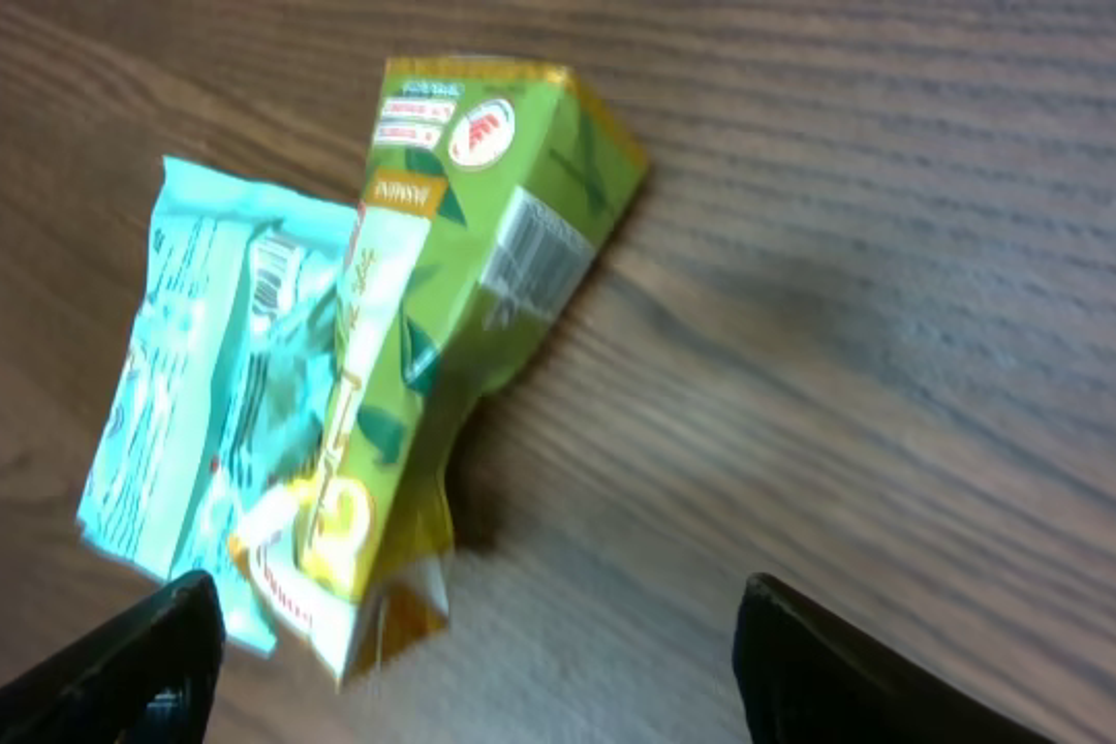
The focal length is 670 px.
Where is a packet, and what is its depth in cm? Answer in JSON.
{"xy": [507, 166], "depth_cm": 12.5}
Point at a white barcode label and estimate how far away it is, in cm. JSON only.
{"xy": [544, 255], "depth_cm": 13.5}
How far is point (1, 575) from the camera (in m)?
0.278
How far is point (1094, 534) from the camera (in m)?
0.131
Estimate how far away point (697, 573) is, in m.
0.162
